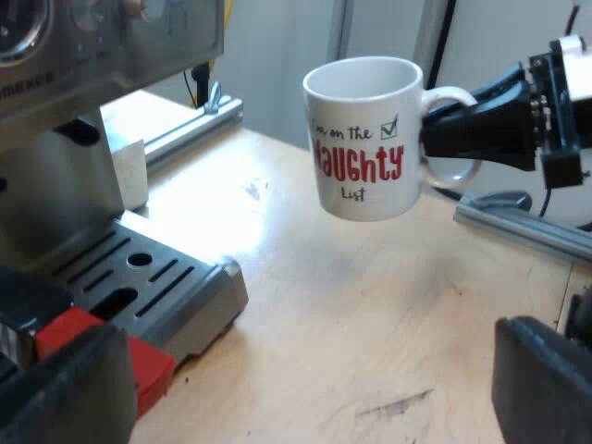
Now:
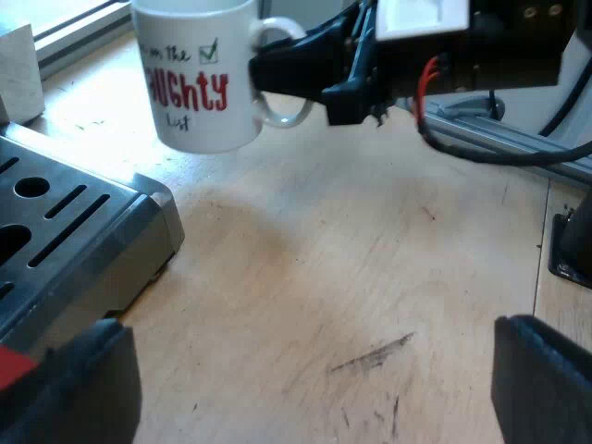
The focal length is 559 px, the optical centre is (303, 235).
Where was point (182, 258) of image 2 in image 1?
[245, 317]
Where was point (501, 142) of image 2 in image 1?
[530, 231]
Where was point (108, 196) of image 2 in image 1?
[193, 267]
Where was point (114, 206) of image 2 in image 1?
[197, 275]
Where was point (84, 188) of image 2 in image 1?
[176, 261]
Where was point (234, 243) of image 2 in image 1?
[288, 308]
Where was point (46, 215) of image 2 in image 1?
[149, 280]
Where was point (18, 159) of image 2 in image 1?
[130, 239]
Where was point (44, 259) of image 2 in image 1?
[146, 312]
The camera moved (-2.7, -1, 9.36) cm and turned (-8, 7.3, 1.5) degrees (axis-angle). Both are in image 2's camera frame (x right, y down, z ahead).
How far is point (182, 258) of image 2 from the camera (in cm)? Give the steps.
Match in image 1: (245, 317)
Lens distortion: small
With the camera's turn undone = (245, 317) rotated by (8, -7.3, -1.5) degrees = (174, 242)
Shift in y = 242 - 258 = -16 px
Pixels from centre = 242 - 235 = 7 px
Depth = (focal length × move down - pixels from centre × move ahead) / shift = (559 × (-1) - 7 × 9.36) / (-16) = (-559 - 65.52) / (-16) = -624.52 / (-16) = 39.0 cm
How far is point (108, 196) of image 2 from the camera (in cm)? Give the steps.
Match in image 1: (193, 267)
Lens distortion: small
With the camera's turn undone = (193, 267) rotated by (8, -7.3, -1.5) degrees = (116, 192)
Shift in x = 116 - 108 = 8 px, too small to triangulate
Depth ≈ 33.6 cm
